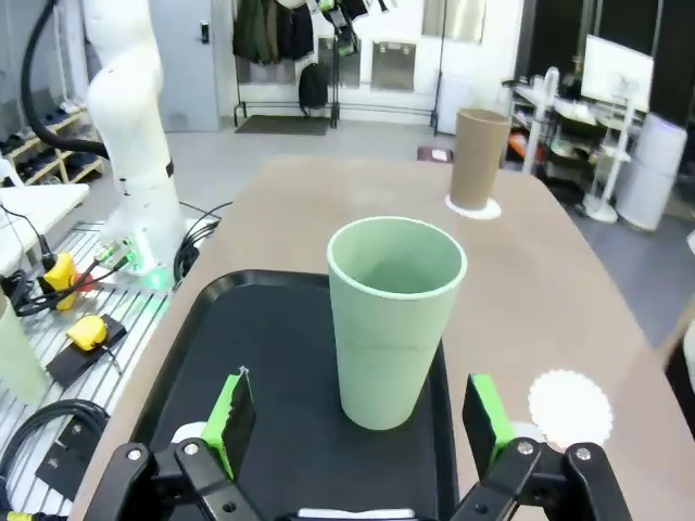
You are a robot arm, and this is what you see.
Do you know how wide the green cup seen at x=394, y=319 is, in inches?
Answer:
2.9 in.
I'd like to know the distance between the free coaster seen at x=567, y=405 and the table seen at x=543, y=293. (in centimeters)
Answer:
17.4 cm.
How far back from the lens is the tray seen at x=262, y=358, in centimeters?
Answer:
36.9 cm.
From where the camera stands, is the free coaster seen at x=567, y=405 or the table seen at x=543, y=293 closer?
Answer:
The free coaster.
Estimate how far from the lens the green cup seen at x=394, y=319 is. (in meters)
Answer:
0.218 m.
